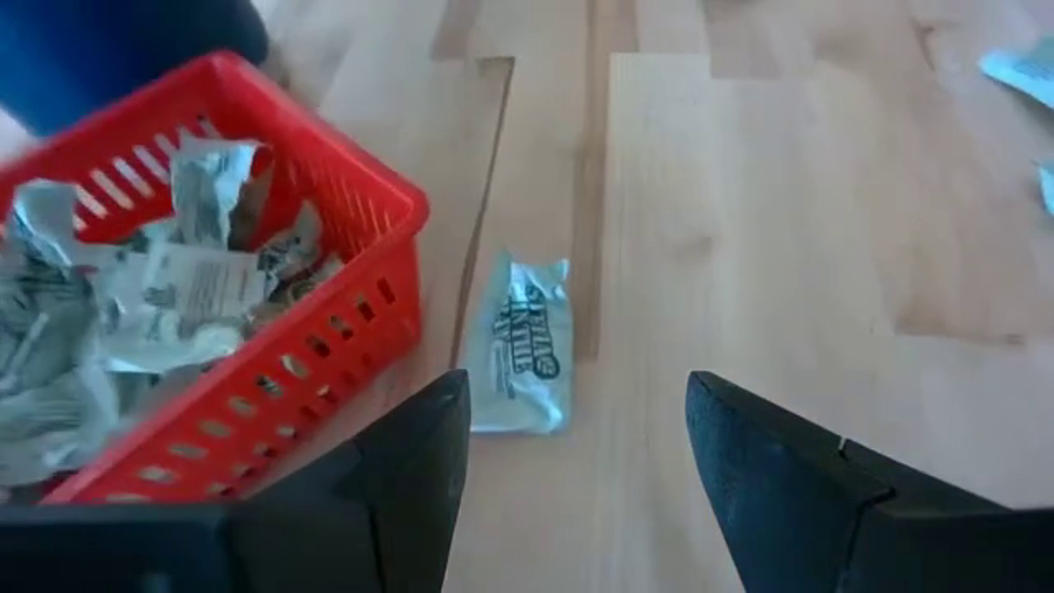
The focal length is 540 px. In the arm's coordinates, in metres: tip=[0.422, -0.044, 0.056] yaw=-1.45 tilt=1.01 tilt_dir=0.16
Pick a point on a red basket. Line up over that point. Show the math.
Red basket: pixel (203, 447)
Going straight down, the gripper lands at: (581, 471)
Error right in the image ≈ -0.083 m
Error up in the image ≈ -0.006 m (measured in the arm's xy plane; from this camera angle, the point appears above the landing spot)
Image right, in the arm's axes = (cos(yaw), sin(yaw)) = (cos(-1.45), sin(-1.45)) = (0.121, -0.993)
Image up, in the arm's axes = (-sin(yaw), cos(yaw)) = (0.993, 0.121)
Move = error right · image right + error up · image up = -0.083 · (0.121, -0.993) + (-0.006) · (0.993, 0.121) = (-0.016, 0.082) m
New position = tip + move = (0.422, -0.044) + (-0.016, 0.082) = (0.406, 0.038) m
Length of the move = √((-0.016)² + 0.082²) = 0.084 m
Lined up before the move (within 0.02 m)? 0.084 ≥ 0.02, so no
